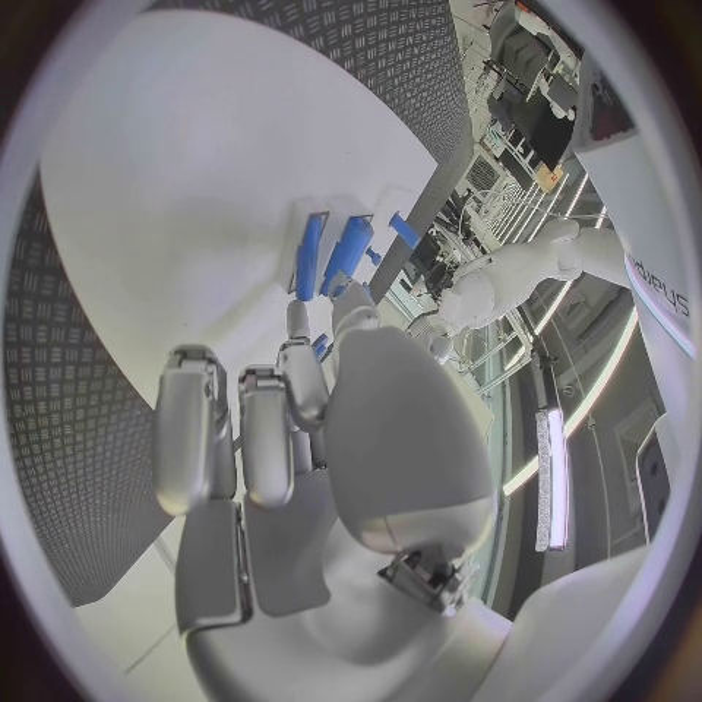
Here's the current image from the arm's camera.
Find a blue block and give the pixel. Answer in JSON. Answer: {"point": [350, 247]}
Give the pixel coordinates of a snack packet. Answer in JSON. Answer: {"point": null}
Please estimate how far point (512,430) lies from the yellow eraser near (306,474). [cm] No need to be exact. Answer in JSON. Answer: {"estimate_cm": null}
